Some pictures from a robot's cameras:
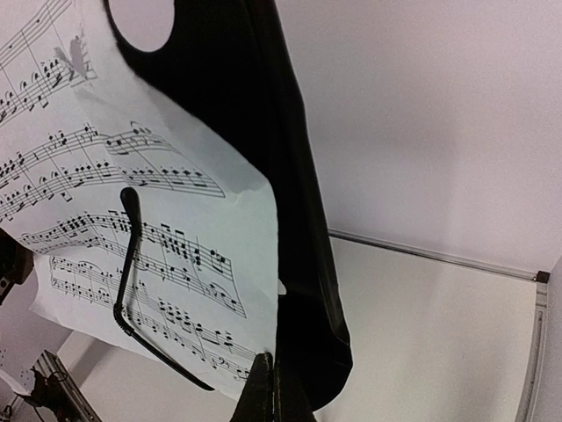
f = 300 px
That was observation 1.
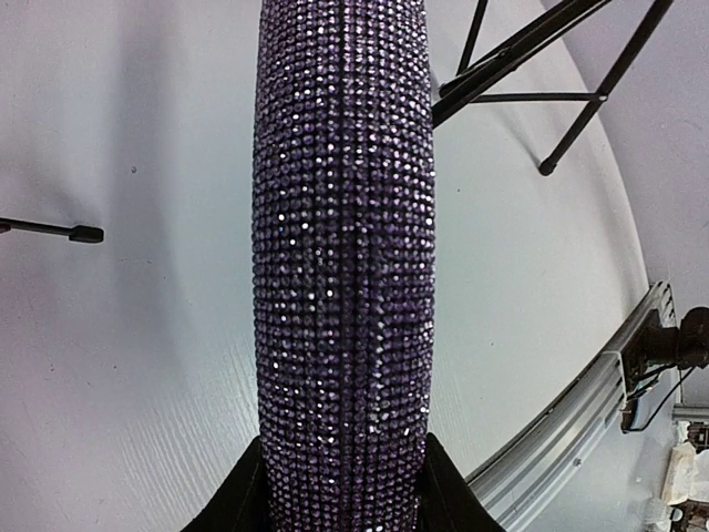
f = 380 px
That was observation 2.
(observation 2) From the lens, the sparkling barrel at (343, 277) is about 6.7cm away.
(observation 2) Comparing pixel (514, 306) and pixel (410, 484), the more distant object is pixel (514, 306).
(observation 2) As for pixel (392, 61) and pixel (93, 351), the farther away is pixel (93, 351).
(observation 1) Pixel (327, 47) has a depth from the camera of 42.8cm.
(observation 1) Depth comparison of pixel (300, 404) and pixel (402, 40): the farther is pixel (402, 40).
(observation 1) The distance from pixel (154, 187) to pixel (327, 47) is 43.6cm.
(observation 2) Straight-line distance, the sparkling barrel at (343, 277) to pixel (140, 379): 20.8cm.
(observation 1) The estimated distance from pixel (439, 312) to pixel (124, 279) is 57.7cm.
